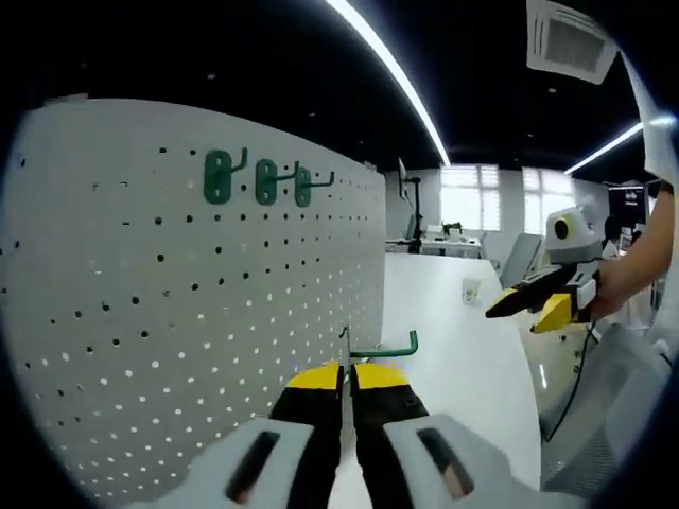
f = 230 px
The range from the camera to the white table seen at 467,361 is 15.3 inches.
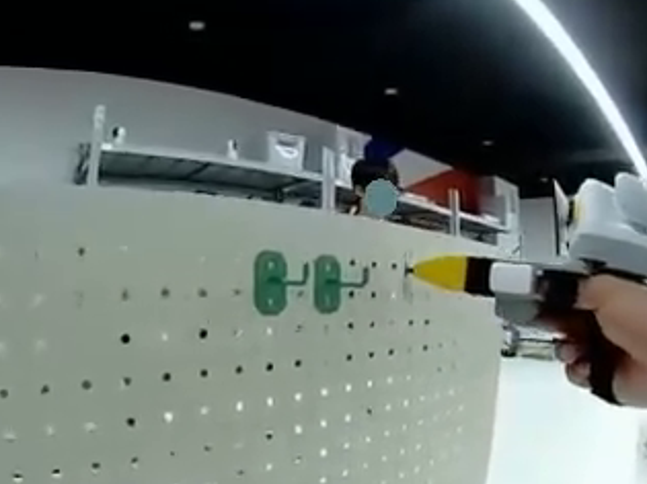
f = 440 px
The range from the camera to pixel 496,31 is 102.7 inches.
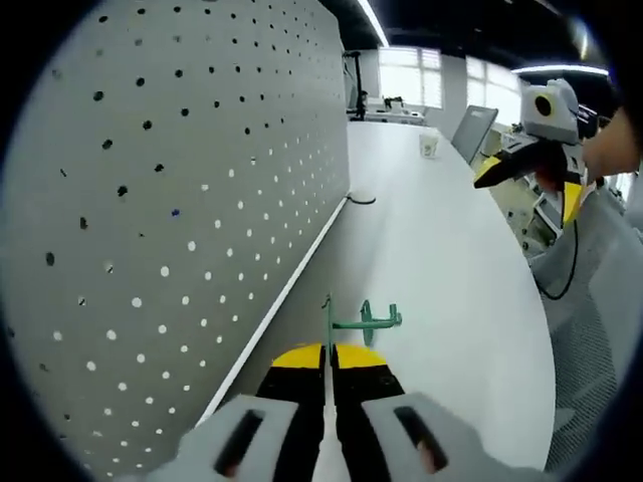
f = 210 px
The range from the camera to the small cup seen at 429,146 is 24.4 inches.
